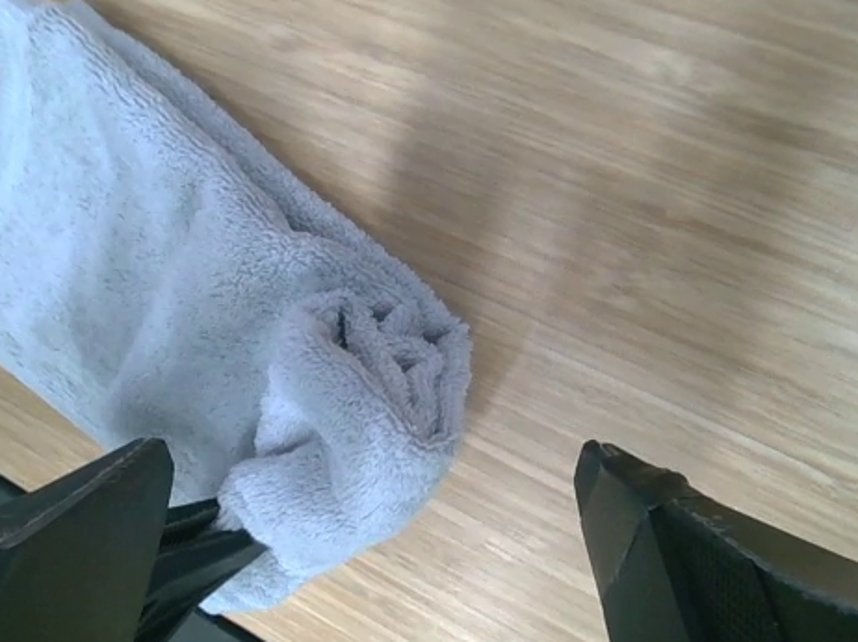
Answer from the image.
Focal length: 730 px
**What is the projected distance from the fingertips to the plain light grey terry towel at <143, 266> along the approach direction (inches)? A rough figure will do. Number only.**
3

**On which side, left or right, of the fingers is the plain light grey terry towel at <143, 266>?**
left

